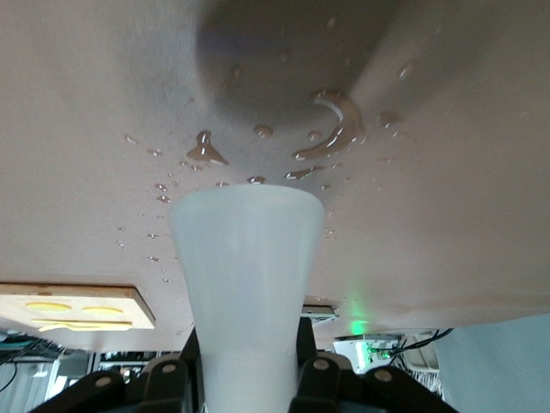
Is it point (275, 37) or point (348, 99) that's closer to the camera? point (275, 37)
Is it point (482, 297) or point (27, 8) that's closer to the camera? point (27, 8)
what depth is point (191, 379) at 4.8 inches
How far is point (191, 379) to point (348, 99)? 5.3 inches
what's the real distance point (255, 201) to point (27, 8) 4.1 inches
